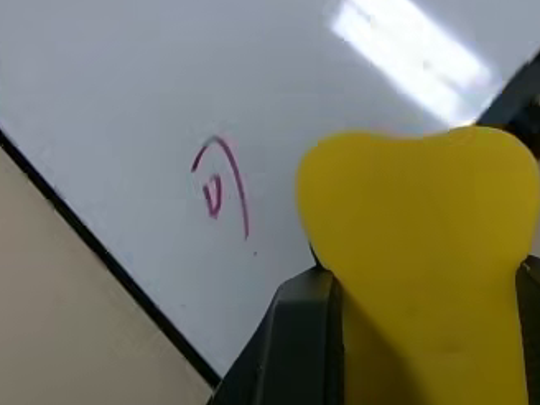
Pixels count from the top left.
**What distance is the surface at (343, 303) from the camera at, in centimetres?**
It's roughly 9.2 cm from the lens.

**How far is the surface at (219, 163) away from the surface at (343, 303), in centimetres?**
My estimate is 13.4 cm.

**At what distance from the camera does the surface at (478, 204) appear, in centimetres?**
9.3 cm or so.

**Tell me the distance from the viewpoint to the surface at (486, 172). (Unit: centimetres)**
It's roughly 9.5 cm from the lens.

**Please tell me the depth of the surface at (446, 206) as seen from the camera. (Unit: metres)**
It's roughly 0.094 m from the lens.

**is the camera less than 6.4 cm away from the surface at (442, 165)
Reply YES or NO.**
NO

